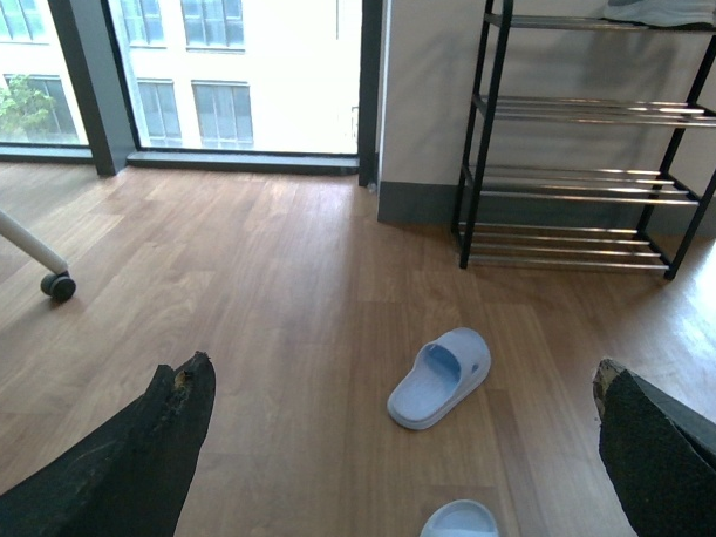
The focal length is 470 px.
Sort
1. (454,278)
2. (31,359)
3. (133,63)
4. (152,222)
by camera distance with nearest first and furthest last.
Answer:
(31,359)
(454,278)
(152,222)
(133,63)

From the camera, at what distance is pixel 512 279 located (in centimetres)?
102.5

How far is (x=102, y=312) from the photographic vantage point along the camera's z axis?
934 mm

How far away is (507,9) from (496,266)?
20.85 inches

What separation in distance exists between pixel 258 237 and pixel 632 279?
0.891 meters

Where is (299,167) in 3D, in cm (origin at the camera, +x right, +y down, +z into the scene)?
(-20.3, -35.2, 163.0)

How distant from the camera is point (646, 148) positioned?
1.142 metres

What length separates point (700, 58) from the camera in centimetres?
100.5

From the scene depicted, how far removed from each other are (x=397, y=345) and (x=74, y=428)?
531mm

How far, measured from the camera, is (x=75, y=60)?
1.467 m

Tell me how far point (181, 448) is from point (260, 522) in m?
0.588

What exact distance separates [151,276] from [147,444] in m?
1.070

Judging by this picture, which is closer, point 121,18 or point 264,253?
point 264,253

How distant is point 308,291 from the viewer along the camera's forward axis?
3.265ft

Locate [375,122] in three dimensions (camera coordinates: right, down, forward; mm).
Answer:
(56, -461, 1482)

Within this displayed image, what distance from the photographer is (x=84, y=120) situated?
1.557 metres

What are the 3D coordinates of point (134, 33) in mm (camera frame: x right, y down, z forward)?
(-777, -816, 1616)

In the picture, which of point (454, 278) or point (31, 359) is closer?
point (31, 359)

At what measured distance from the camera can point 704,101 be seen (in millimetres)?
1056

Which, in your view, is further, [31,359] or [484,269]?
[484,269]

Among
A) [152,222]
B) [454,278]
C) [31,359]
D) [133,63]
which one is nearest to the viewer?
[31,359]

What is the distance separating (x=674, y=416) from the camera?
7.7cm

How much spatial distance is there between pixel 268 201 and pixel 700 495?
4.623ft
